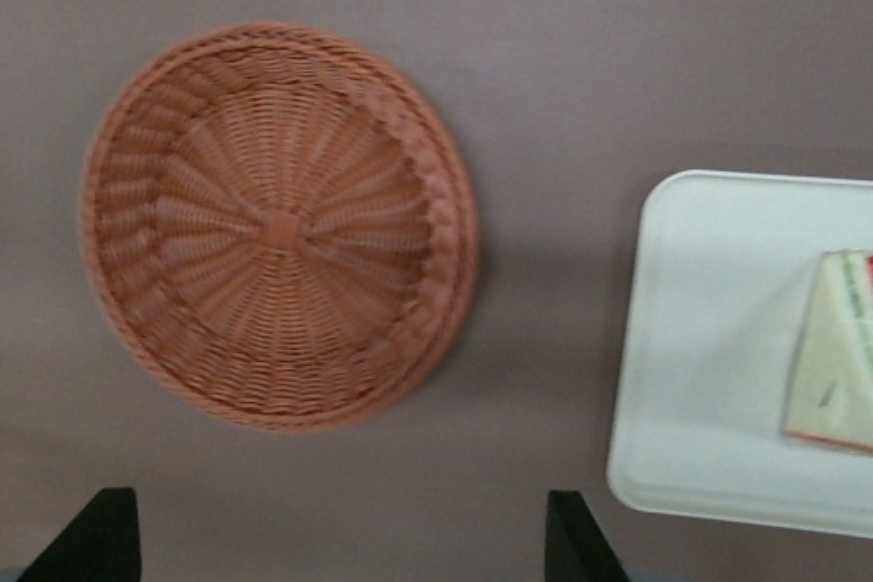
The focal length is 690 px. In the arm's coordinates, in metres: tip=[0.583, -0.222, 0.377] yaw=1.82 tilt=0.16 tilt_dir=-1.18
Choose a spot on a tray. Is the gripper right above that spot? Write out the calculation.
Tray: pixel (700, 377)
Going straight down, the gripper lands at: (452, 267)
Error right in the image ≈ 0.182 m
Error up in the image ≈ -0.091 m
Image right, in the arm's axes = (cos(yaw), sin(yaw)) = (cos(1.82), sin(1.82)) = (-0.247, 0.969)
Image up, in the arm's axes = (-sin(yaw), cos(yaw)) = (-0.969, -0.247)
Move = error right × image right + error up × image up = 0.182 × (-0.247, 0.969) + (-0.091) × (-0.969, -0.247) = (0.043, 0.199) m
New position = tip + move = (0.583, -0.222) + (0.043, 0.199) = (0.626, -0.023) m
Distance to move = √(0.043² + 0.199²) = 0.204 m
Lined up (within 0.02 m)? 0.204 ≥ 0.02, so no
